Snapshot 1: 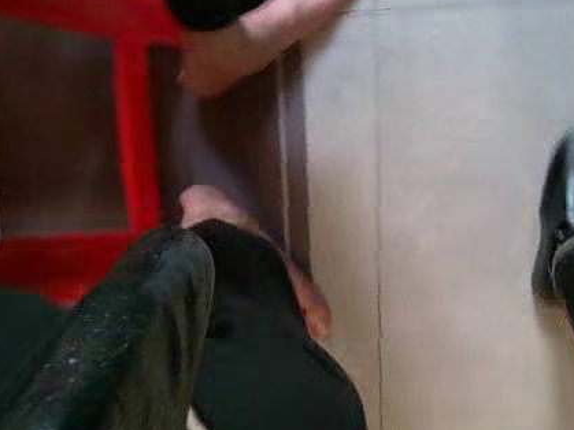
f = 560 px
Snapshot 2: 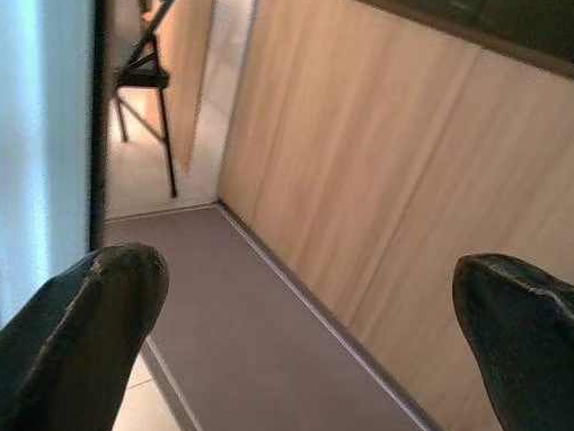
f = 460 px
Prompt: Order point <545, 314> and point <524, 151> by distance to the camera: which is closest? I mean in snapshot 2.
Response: point <545, 314>

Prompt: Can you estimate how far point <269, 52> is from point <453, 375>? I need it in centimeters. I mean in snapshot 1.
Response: 43.9

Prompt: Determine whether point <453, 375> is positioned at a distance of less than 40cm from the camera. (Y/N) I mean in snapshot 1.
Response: N.

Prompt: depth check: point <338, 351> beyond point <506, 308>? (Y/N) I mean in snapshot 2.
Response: Y.

